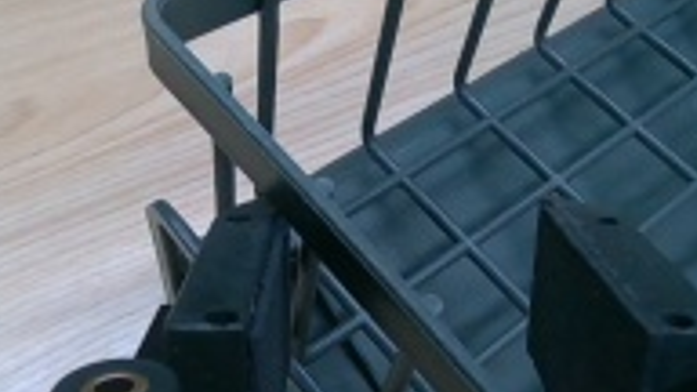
which of the point at 691,92 and the point at 219,368 does the camera see from farther away
A. the point at 219,368 B. the point at 691,92

B.

Tell which is farther away: the point at 448,45 or the point at 19,284.
A. the point at 19,284 B. the point at 448,45

B.

Of the point at 462,310 and the point at 70,310, which sits deeper in the scene?
A. the point at 70,310 B. the point at 462,310

A.

Distance of the point at 19,295 from the lens?
A. 120 mm B. 189 mm

B.

The point at 19,284 and the point at 70,310: distance?
A. 14 mm B. 31 mm C. 66 mm D. 140 mm

A.

How far is the point at 462,310 from the point at 691,92?
A. 42 mm B. 63 mm C. 95 mm

C.

Measure how far the point at 219,368 and the point at 448,45 are from each other.
A. 199 mm B. 735 mm C. 382 mm D. 1412 mm

A.

